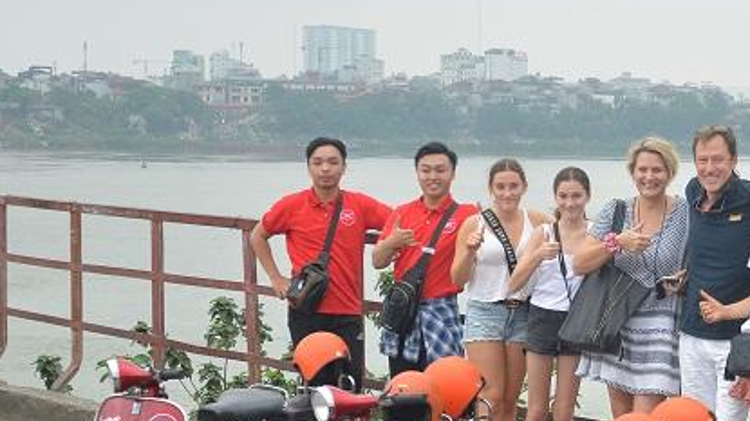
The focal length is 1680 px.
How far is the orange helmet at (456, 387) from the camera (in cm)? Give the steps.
Edges: (455, 355), (455, 420)
Physical span ≈ 23.5 cm
Span in pixels = 420 - 355 = 65 px
Distance = focal length * physical span / span in pixels = 1680 * 23.5 / 65 = 607.4 cm
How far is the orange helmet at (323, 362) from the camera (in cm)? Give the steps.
Edges: (292, 359), (351, 359)
Physical span ≈ 21.8 cm
Span in pixels = 351 - 292 = 59 px
Distance = focal length * physical span / span in pixels = 1680 * 21.8 / 59 = 620.7 cm
